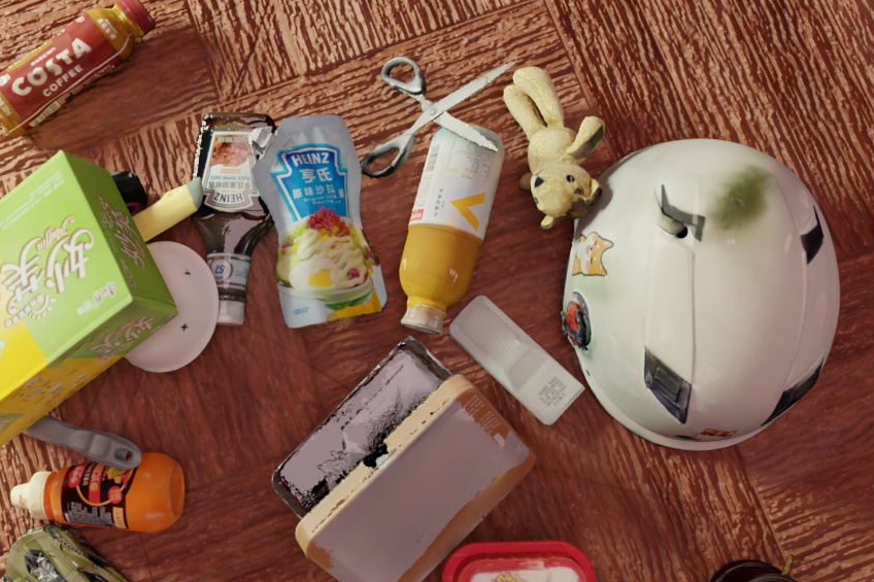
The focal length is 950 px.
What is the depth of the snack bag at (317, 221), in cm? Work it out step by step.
Opposite edges: (294, 117), (338, 320)
Real size ≈ 18.8 cm
Size in pixels = √((338 - 294)² + (320 - 117)²) = 208 px
Depth = focal length · real size / size in pixels = 950 · 18.8 / 208 = 85.9 cm
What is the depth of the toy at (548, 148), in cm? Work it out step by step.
Opposite edges: (521, 67), (552, 227)
Real size ≈ 14.6 cm
Size in pixels = √((552 - 521)² + (227 - 67)²) = 163 px
Depth = focal length · real size / size in pixels = 950 · 14.6 / 163 = 85.1 cm
